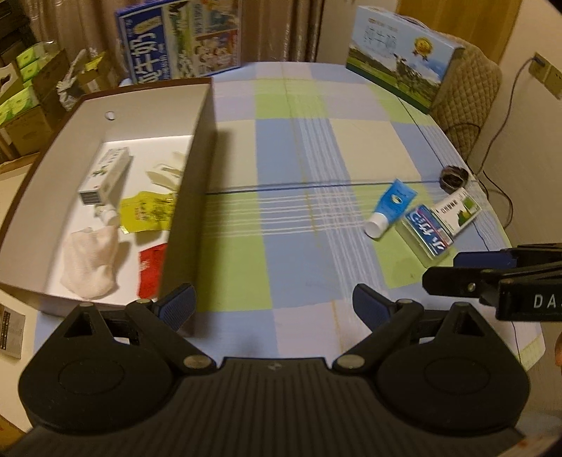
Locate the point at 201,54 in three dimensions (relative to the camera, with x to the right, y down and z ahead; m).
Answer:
(-0.166, -0.384, 0.494)

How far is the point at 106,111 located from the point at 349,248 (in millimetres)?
449

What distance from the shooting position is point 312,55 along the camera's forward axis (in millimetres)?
1302

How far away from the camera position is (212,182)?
1.231 feet

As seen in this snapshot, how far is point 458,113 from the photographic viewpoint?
2.300 feet

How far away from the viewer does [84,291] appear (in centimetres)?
24.7

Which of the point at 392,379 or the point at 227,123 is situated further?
the point at 227,123

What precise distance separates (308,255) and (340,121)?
29.8 cm

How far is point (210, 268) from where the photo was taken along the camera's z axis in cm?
30.1

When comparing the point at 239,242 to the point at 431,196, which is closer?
the point at 239,242

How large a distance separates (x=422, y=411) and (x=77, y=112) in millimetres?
502

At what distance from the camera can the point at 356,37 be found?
1.754 feet

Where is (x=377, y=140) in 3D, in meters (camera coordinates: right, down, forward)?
(0.194, -0.155, 0.453)

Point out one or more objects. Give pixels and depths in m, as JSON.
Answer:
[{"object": "white cloth", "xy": [90, 265], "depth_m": 0.249}, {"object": "red packet", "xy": [151, 271], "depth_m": 0.270}, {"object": "green-and-white box", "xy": [458, 211], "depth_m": 0.335}, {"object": "white carton", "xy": [104, 176], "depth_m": 0.308}, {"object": "padded chair", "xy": [471, 91], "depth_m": 0.628}, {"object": "yellow packet", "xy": [148, 211], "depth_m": 0.312}]

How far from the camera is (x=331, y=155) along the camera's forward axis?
420 millimetres

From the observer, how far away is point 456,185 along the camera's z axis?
376 millimetres

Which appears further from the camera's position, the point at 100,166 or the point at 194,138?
the point at 100,166

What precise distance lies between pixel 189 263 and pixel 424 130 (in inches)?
21.41
